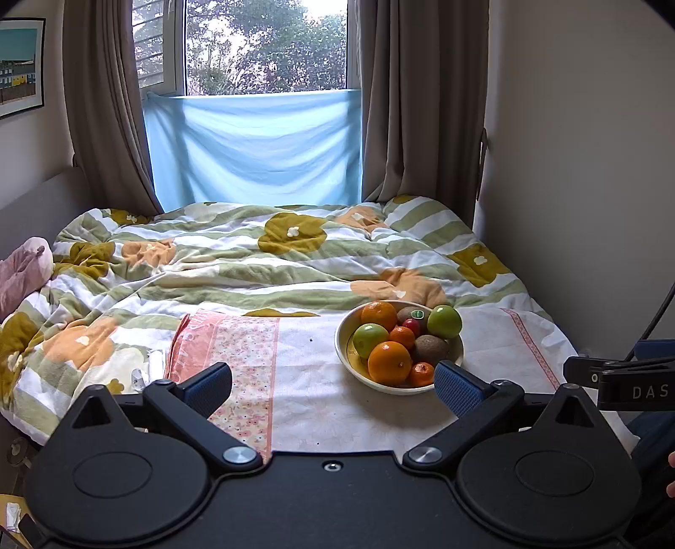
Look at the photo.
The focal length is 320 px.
Work out which of the point at (377,139) and the point at (426,309) is closer to the camera.

the point at (426,309)

i need the depth for the point at (303,215)
(Unit: m)

1.208 metres

Give me the range from the camera to the point at (90,237). (Unit: m)

1.044 metres

